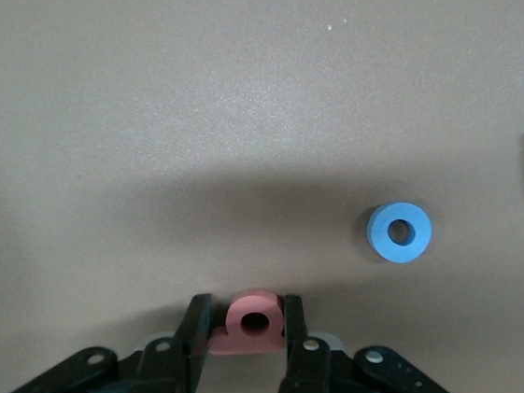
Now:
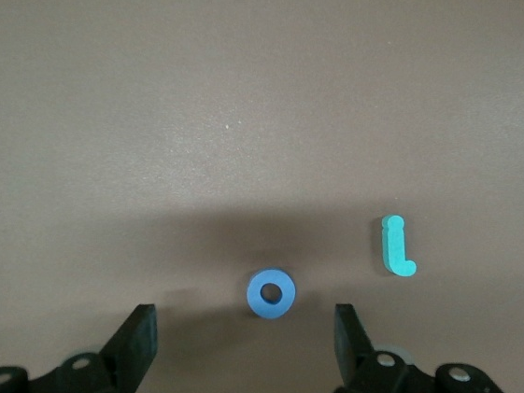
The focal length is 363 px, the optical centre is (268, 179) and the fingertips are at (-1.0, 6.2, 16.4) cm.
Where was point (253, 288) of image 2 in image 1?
[378, 227]
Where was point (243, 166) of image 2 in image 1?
[354, 79]
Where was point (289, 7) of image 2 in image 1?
out of view
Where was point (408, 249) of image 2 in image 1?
out of view
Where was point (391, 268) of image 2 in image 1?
out of view
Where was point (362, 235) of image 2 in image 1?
[510, 155]
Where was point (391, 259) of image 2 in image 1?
out of view
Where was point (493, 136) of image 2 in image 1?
out of view
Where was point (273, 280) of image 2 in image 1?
[402, 215]
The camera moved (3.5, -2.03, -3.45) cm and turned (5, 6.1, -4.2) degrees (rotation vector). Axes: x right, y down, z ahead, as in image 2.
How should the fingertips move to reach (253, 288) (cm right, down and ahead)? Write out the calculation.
In image 1: (378, 227)
Lens distortion: small
Without the rotation = (378, 227) rotated by (-5, -6.1, 4.2) degrees = (334, 265)
Shift in x = 334 − 253 = 81 px
Pixels from centre = 334 − 268 = 66 px
Depth = (focal length × move right − pixels from centre × move ahead) / shift = (363 × 3.5 − 66 × (-3.45)) / 81 = (1270.5 − (-227.7)) / 81 = 1498.2 / 81 = 18.5 cm
Right of the camera = (x − centre x) × depth / focal length = (253 − 268) × 18.5 / 363 = -0.8 cm
Down from the camera = (y − centre y) × depth / focal length = (288 − 179) × 18.5 / 363 = 5.6 cm
Offset = (right, down, depth) − fingertips = (-0.8, 5.6, 18.5) − (-1.0, 6.2, 16.4) = (0.2, -0.6, 2.1) cm
Between the fingers? no
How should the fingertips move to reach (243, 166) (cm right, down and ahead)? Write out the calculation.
In image 1: (354, 79)
Lens distortion: small
Without the rotation = (354, 79) rotated by (-5, -6.1, 4.2) degrees = (318, 119)
Shift in x = 318 − 243 = 75 px
Pixels from centre = 318 − 268 = 50 px
Depth = (focal length × move right − pixels from centre × move ahead) / shift = (363 × 3.5 − 50 × (-3.45)) / 75 = (1270.5 − (-172.5)) / 75 = 1443 / 75 = 19.2 cm
Right of the camera = (x − centre x) × depth / focal length = (243 − 268) × 19.2 / 363 = -1.3 cm
Down from the camera = (y − centre y) × depth / focal length = (166 − 179) × 19.2 / 363 = -0.7 cm
Offset = (right, down, depth) − fingertips = (-1.3, -0.7, 19.2) − (-1.0, 6.2, 16.4) = (-0.3, -6.9, 2.8) cm
Between the fingers? no
